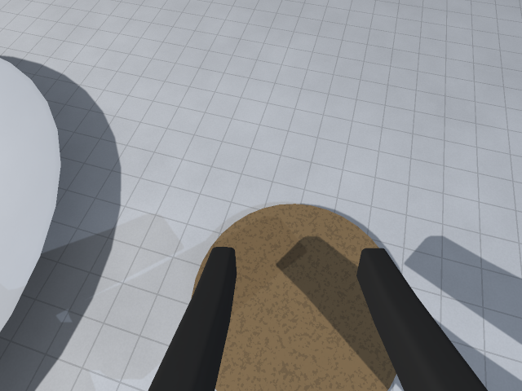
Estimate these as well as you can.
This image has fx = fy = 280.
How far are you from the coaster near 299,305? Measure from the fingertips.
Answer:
3.0 centimetres
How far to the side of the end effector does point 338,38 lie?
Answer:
Right: 3.8 centimetres
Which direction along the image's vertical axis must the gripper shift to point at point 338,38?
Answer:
Up
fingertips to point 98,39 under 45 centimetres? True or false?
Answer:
True
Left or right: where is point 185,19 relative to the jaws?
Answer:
Left
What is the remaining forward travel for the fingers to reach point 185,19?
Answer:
17.1 centimetres
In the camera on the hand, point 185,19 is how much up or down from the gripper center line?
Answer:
Up: 8.5 centimetres
